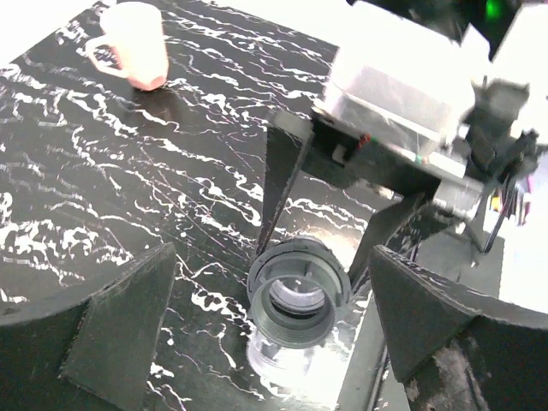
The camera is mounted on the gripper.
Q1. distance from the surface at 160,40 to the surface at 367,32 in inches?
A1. 19.9 inches.

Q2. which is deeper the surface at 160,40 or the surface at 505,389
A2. The surface at 160,40.

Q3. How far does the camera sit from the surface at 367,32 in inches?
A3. 4.0 inches.

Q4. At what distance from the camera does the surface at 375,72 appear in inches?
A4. 3.9 inches.

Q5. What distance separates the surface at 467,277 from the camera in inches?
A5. 17.7 inches.

